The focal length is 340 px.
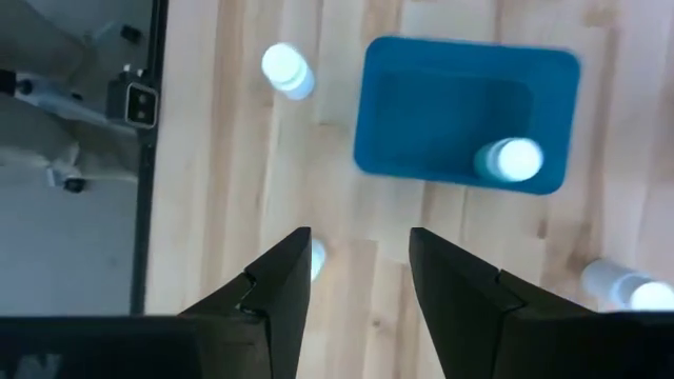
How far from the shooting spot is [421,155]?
376 mm

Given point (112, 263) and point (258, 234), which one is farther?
point (112, 263)

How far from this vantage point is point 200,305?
6.3 cm

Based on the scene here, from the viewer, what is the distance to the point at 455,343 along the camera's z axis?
7.6cm

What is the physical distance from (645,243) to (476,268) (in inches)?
15.69

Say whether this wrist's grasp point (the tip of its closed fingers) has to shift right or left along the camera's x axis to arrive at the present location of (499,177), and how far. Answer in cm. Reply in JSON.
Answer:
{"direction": "right", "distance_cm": 13.5}

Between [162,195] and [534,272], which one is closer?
[534,272]

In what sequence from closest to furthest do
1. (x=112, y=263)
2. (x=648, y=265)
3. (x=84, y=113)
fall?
(x=648, y=265) → (x=84, y=113) → (x=112, y=263)

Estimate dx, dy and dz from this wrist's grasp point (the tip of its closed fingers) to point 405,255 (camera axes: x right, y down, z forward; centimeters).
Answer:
(6.8, 5.6, 27.3)

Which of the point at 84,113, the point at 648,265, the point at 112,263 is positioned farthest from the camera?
the point at 112,263

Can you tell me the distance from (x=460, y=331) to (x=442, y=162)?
31.8 cm

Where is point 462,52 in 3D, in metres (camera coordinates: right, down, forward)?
(0.121, -0.129, 0.323)

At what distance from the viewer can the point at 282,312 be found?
7.0 cm

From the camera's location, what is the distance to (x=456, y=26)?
0.367 m

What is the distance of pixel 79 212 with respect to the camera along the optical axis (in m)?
1.323

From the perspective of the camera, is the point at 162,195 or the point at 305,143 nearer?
the point at 305,143

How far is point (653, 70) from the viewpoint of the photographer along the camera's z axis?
34.3cm

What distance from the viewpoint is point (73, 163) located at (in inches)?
43.65

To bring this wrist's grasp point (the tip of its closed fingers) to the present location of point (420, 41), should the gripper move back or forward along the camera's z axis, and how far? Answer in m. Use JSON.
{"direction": "forward", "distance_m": 0.204}

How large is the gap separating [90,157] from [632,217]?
1383 millimetres

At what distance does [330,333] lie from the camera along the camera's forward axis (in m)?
0.397

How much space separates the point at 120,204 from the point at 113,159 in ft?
0.677

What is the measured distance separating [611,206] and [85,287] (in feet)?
5.391

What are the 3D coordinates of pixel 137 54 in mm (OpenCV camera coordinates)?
(-235, -160, 405)

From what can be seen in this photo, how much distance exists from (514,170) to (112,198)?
1.423 metres

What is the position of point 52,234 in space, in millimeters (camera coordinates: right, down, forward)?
(-1118, 181, 1346)

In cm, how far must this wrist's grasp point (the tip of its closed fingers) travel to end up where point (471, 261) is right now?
3.6
